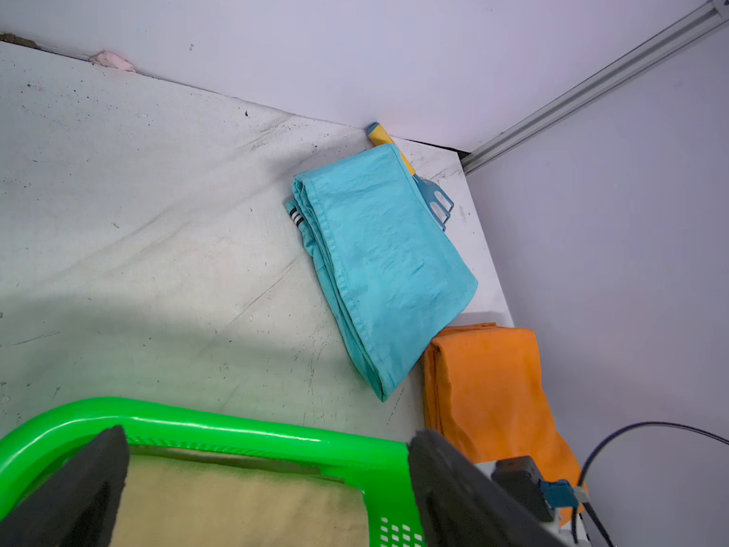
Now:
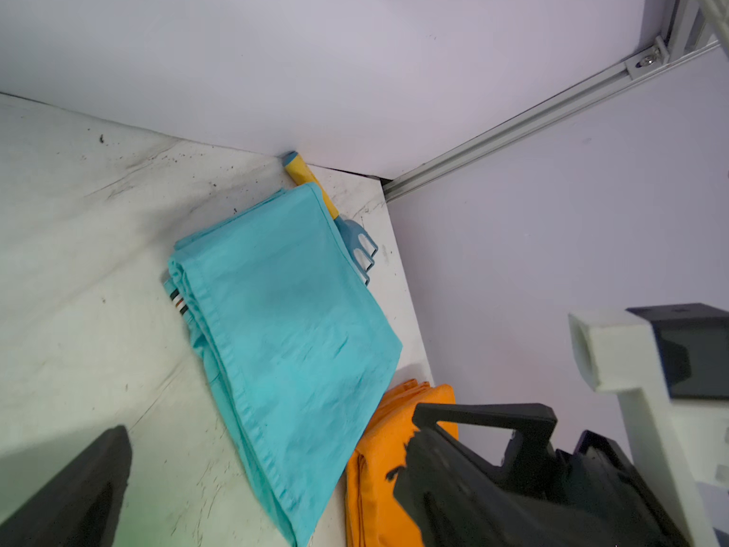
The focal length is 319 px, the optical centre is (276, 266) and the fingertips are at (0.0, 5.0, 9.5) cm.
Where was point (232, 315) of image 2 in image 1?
[334, 220]
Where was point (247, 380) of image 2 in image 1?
[344, 267]
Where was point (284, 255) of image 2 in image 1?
[370, 191]
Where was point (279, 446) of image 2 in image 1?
[368, 321]
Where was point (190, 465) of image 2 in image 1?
[305, 323]
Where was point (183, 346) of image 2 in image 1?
[298, 247]
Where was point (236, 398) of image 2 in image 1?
[337, 278]
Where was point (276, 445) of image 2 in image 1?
[365, 318]
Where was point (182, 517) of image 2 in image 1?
[301, 352]
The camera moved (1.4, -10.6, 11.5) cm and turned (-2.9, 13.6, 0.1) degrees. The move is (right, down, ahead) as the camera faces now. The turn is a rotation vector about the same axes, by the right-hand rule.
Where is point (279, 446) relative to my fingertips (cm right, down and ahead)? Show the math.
Same point in image 1: (368, 321)
Lens distortion: small
Without the rotation = (368, 321) rotated by (2.9, -13.6, -0.1) degrees = (290, 303)
Disparity in y = 303 - 446 = -143 px
Pixels from centre = 303 - 266 = 37 px
Depth = (focal length * move down - pixels from centre * move ahead) / disparity = (319 * (-10.6) - 37 * 11.5) / (-143) = (-3381.4 - 425.5) / (-143) = -3806.9 / (-143) = 26.6 cm
Right of the camera: about 0.3 cm
Down from the camera: about 14.0 cm
Offset = (right, down, depth) - fingertips = (0.3, 14.0, 26.6) - (0.0, 5.0, 9.5) = (0.3, 9.0, 17.1) cm
Between the fingers? no
